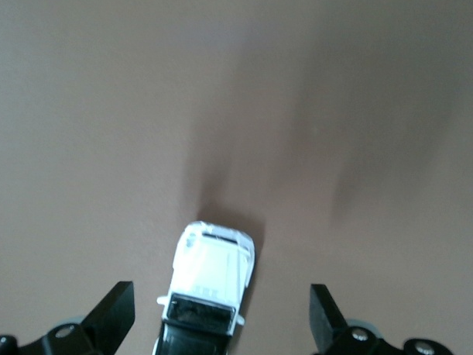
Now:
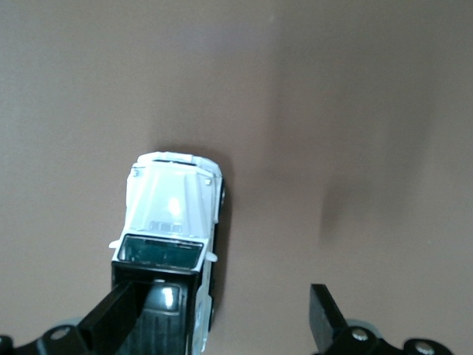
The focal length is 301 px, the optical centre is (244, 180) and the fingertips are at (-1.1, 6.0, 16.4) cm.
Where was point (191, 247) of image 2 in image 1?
[225, 311]
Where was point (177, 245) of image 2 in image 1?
[214, 308]
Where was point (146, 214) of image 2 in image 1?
[192, 280]
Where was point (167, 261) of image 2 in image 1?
[206, 321]
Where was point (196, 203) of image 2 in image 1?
[234, 276]
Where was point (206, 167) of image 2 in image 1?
[244, 244]
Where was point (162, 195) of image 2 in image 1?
[207, 266]
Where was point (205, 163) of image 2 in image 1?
[243, 240]
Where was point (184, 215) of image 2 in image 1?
[223, 283]
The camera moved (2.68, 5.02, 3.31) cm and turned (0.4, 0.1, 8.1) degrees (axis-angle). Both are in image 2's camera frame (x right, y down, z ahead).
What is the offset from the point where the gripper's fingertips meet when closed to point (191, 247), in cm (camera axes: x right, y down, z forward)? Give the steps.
Same point in image 1: (225, 311)
Lens distortion: small
Without the rotation = (225, 311) rotated by (-0.4, -0.1, -8.1) degrees = (243, 315)
Shift in y = 315 − 247 = 68 px
Pixels from centre = 315 − 180 = 135 px
Depth = (focal length × move down − pixels from centre × move ahead) / shift = (301 × 5.02 − 135 × 3.31) / 68 = (1511.02 − 446.85) / 68 = 1064.17 / 68 = 15.6 cm
Right of the camera = (x − centre x) × depth / focal length = (191 − 244) × 15.6 / 301 = -2.7 cm
Down from the camera = (y − centre y) × depth / focal length = (247 − 180) × 15.6 / 301 = 3.5 cm
From the fingertips = (right, down, depth) − fingertips = (-2.7, 3.5, 15.6) − (-1.1, 6.0, 16.4) = (-1.6, -2.5, -0.8) cm
Is that point where the fingertips would close? no
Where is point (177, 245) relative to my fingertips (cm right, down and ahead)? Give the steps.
Same point in image 1: (214, 308)
Lens distortion: small
Without the rotation = (214, 308) rotated by (-0.4, -0.1, -8.1) degrees = (232, 313)
Shift in y = 313 − 245 = 68 px
Pixels from centre = 313 − 180 = 133 px
Depth = (focal length × move down − pixels from centre × move ahead) / shift = (301 × 5.02 − 133 × 3.31) / 68 = (1511.02 − 440.23) / 68 = 1070.79 / 68 = 15.7 cm
Right of the camera = (x − centre x) × depth / focal length = (177 − 244) × 15.7 / 301 = -3.5 cm
Down from the camera = (y − centre y) × depth / focal length = (245 − 180) × 15.7 / 301 = 3.4 cm
From the fingertips = (right, down, depth) − fingertips = (-3.5, 3.4, 15.7) − (-1.1, 6.0, 16.4) = (-2.4, -2.6, -0.7) cm
Is that point where the fingertips would close? no
